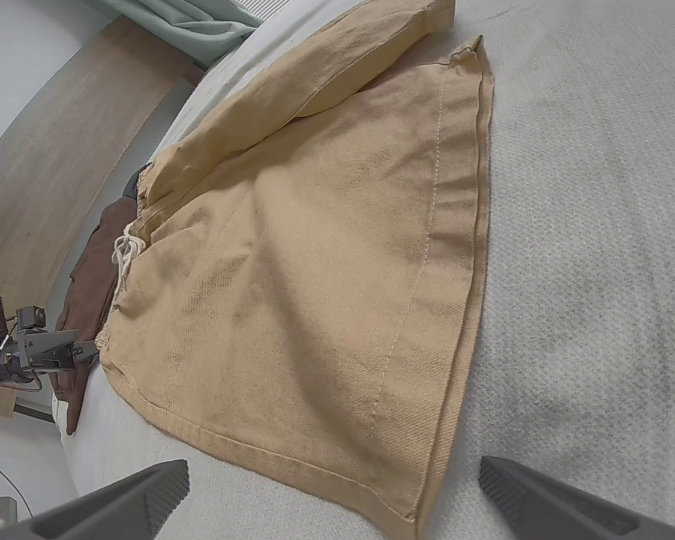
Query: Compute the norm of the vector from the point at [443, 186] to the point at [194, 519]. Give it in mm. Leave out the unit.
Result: 211
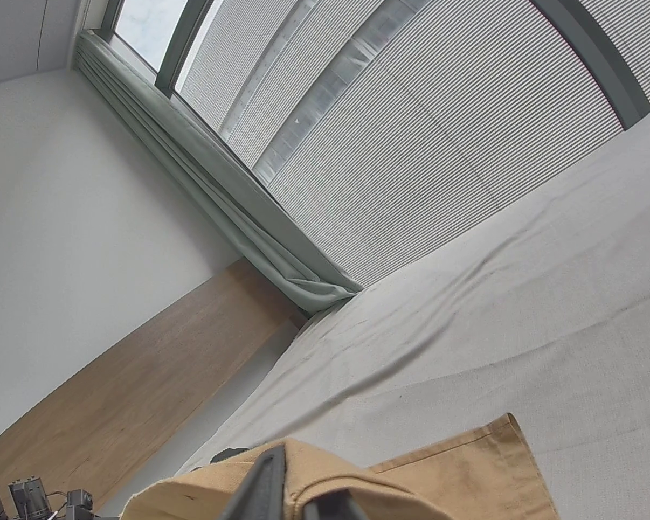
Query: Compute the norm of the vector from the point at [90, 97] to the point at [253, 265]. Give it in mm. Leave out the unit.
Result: 1590
